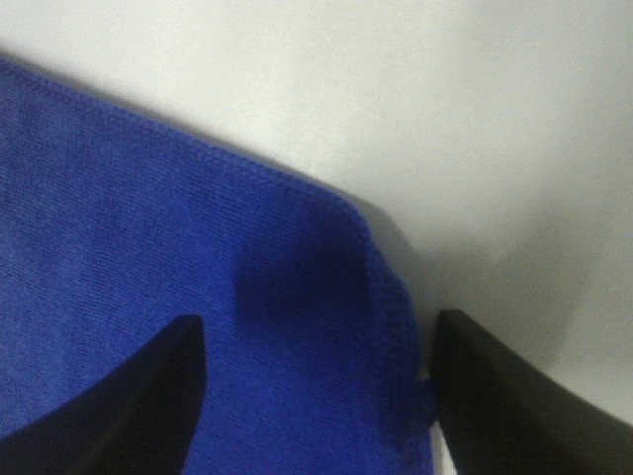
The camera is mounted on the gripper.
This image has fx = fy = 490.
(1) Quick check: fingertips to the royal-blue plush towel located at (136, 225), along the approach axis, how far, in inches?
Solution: 0.9
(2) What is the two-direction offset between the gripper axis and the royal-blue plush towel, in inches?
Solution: 1.9 to the left, 0.9 up
